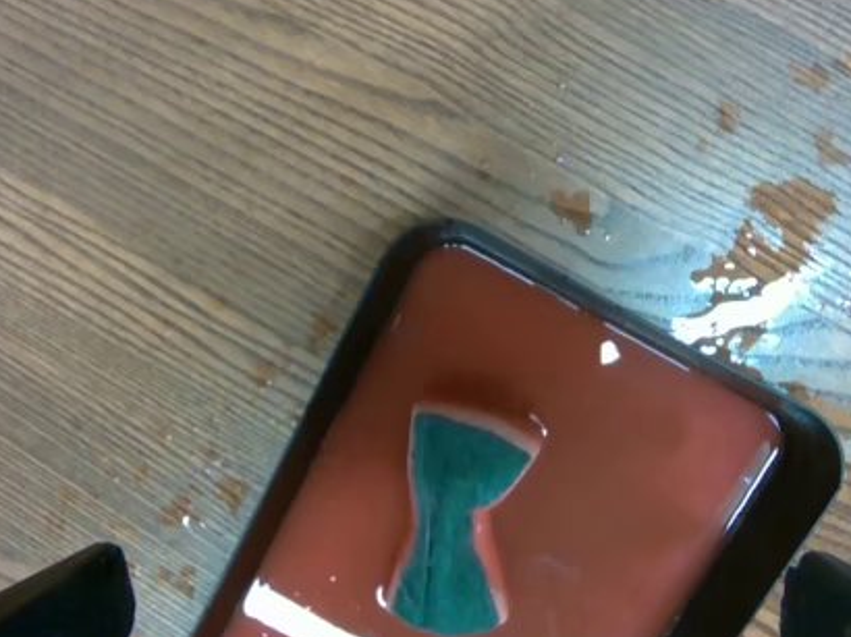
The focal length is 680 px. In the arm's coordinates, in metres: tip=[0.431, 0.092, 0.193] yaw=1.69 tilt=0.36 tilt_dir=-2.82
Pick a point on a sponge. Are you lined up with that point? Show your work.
Sponge: pixel (472, 447)
Where the gripper would land: (492, 378)
Offset right in the picture ~ -0.007 m
Offset up in the picture ~ -0.023 m
Picture right, in the arm's axes = (cos(yaw), sin(yaw)) = (cos(1.69), sin(1.69)) = (-0.119, 0.993)
Picture up, in the arm's axes = (-sin(yaw), cos(yaw)) = (-0.993, -0.119)
Move = offset right * picture right + offset up * picture up = -0.007 * (-0.119, 0.993) + (-0.023) * (-0.993, -0.119) = (0.024, -0.004) m
New position = tip + move = (0.431, 0.092) + (0.024, -0.004) = (0.455, 0.088) m
Length of the move = sqrt(0.024**2 + (-0.004)**2) = 0.024 m
Lined up (within 0.02 m)? 0.024 >= 0.02, so no
